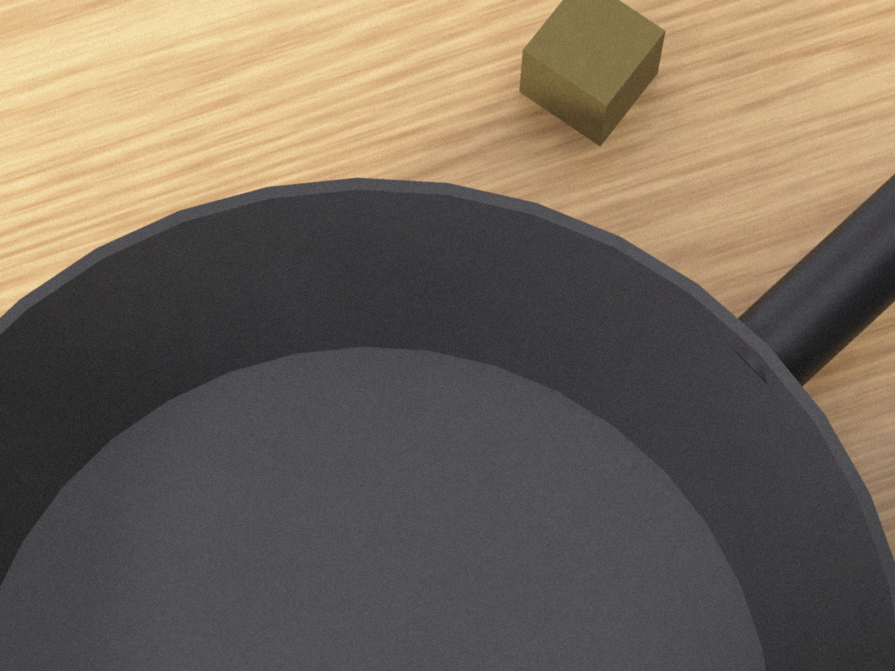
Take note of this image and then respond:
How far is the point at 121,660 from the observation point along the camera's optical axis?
2.299 ft

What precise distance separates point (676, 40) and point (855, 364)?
0.10m

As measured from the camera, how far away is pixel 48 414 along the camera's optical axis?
70.2 cm

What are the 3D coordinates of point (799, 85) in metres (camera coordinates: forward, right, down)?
(0.756, 0.088, -0.063)

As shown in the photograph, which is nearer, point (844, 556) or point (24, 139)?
point (844, 556)

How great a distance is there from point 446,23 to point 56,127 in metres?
0.10

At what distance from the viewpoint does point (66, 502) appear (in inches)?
28.08

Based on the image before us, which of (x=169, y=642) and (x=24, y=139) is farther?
(x=24, y=139)

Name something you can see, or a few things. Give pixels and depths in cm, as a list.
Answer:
- cube (591, 64): 73.0 cm

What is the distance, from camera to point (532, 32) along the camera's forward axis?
0.76 m

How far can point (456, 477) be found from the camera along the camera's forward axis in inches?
28.20

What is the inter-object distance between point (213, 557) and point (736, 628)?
0.12 metres

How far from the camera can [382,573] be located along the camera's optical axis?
0.71m

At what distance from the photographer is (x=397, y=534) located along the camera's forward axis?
711 mm

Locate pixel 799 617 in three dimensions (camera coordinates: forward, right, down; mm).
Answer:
(692, 80, 65)

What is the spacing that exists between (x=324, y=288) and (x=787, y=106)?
0.13m

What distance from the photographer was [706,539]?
0.71m
